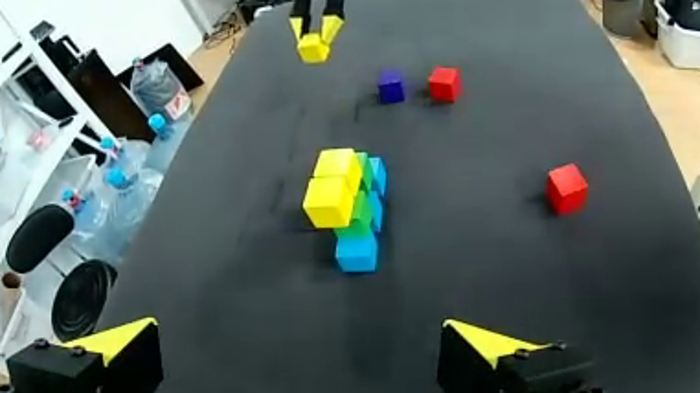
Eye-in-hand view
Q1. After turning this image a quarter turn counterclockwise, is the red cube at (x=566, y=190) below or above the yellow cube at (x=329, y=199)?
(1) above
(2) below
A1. 1

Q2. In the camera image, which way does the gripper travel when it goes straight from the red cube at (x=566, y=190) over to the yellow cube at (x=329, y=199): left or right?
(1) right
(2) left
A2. 2

